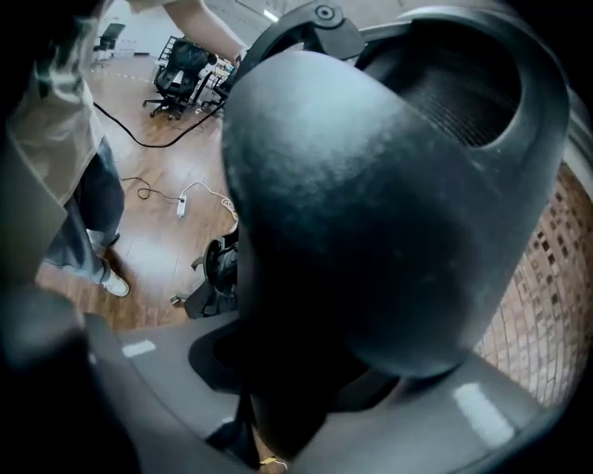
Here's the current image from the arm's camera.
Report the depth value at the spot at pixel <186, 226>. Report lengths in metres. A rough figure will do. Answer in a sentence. From where the picture was taken, the spot at pixel <186, 226> is about 0.92 meters away.
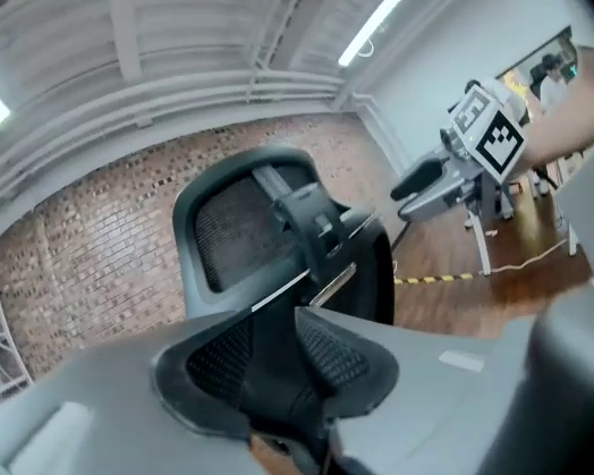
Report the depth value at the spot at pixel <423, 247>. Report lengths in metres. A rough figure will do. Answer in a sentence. From where the picture was taken, the spot at pixel <423, 247> is about 1.97 meters away.
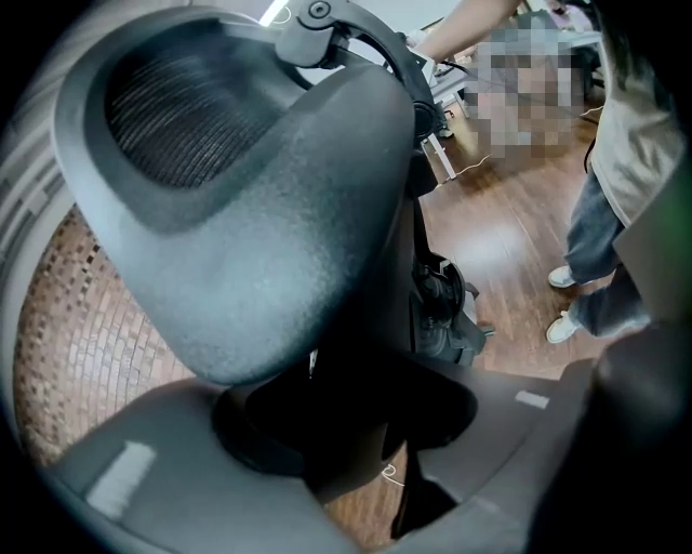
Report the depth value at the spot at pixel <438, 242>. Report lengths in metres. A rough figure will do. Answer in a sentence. From where the picture was taken, the spot at pixel <438, 242> is about 1.15 meters away.
